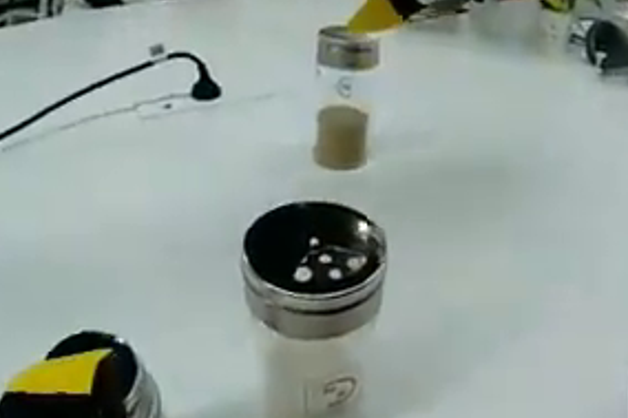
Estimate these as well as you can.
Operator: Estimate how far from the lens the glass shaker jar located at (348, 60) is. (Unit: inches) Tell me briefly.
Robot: 15 inches, roughly.
